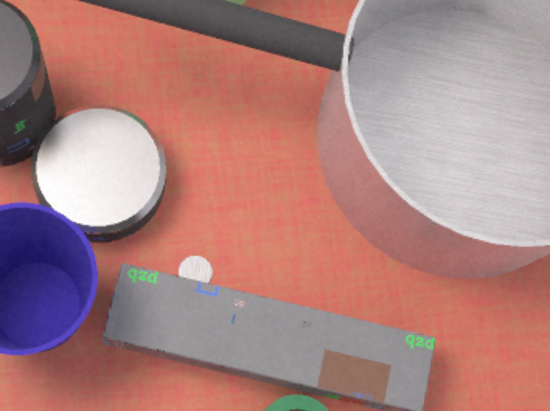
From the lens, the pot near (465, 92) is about 73.8 cm away.
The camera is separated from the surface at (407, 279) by 70.4 cm.
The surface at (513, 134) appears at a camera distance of 73.4 cm.
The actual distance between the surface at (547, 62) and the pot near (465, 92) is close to 6.4 cm.
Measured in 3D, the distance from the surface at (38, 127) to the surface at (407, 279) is 25.9 cm.
